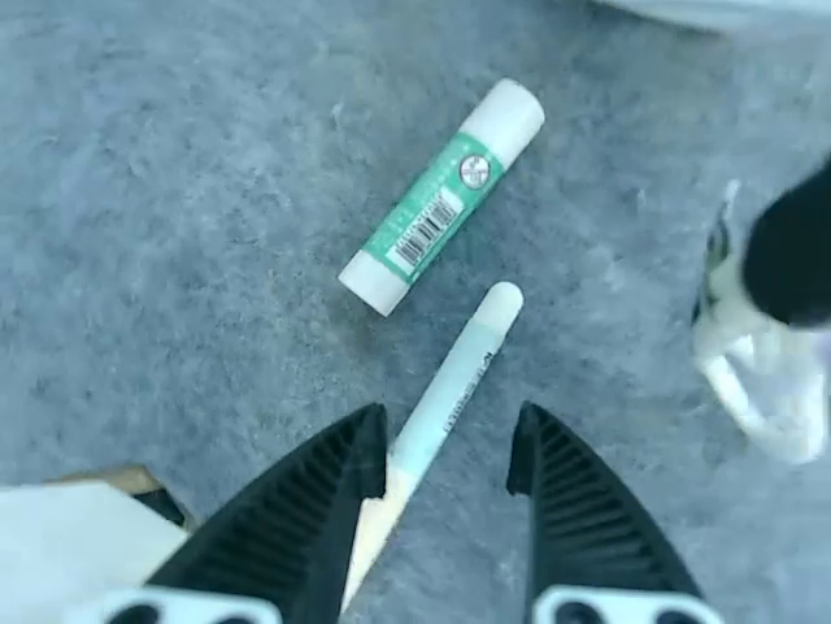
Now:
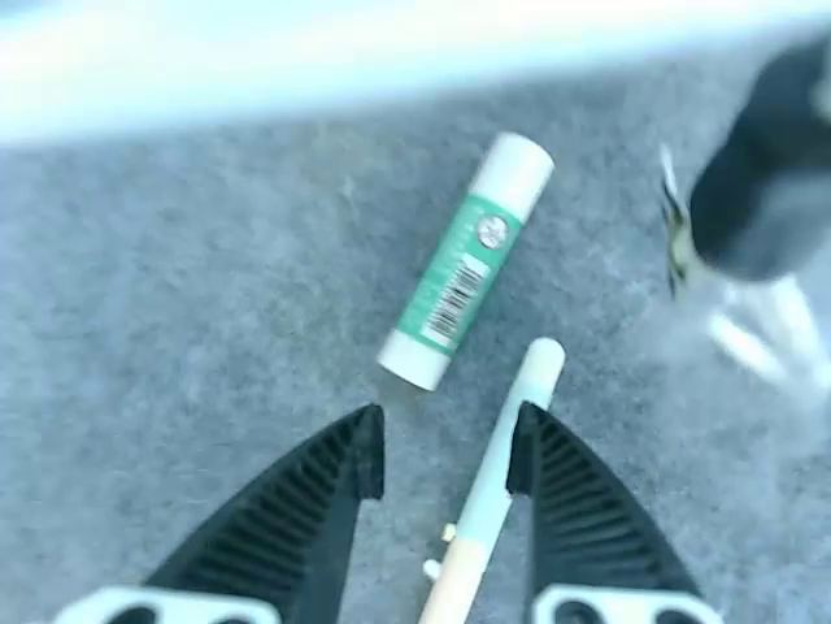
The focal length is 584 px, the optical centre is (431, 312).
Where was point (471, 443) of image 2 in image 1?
[417, 376]
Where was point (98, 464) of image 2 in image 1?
[19, 344]
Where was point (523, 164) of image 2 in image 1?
[517, 113]
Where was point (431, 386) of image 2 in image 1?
[386, 312]
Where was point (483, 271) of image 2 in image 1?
[458, 207]
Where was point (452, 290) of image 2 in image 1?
[425, 219]
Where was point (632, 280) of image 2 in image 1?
[599, 243]
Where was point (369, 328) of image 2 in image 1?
[332, 248]
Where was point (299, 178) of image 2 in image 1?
[288, 91]
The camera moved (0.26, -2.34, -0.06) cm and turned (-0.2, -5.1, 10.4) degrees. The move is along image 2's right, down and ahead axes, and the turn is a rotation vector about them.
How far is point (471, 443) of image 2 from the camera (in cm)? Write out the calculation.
Match in image 1: (417, 376)
Lens distortion: small
With the camera's turn undone = (417, 376) rotated by (0.2, 5.1, -10.4) degrees = (480, 371)
Parallax in y = 371 - 443 = -72 px
Pixels from centre = 371 - 312 = 59 px
Depth = (focal length * move down - pixels from centre * move ahead) / parallax = (584 * (-2.34) - 59 * (-0.06)) / (-72) = (-1366.56 - (-3.54)) / (-72) = -1363.02 / (-72) = 18.9 cm
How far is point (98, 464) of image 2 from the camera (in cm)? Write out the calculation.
Match in image 1: (19, 344)
Lens distortion: small
With the camera's turn undone = (19, 344) rotated by (0.2, 5.1, -10.4) degrees = (104, 406)
Parallax in y = 406 - 464 = -58 px
Pixels from centre = 406 - 312 = 94 px
Depth = (focal length * move down - pixels from centre * move ahead) / parallax = (584 * (-2.34) - 94 * (-0.06)) / (-58) = (-1366.56 - (-5.64)) / (-58) = -1360.92 / (-58) = 23.5 cm
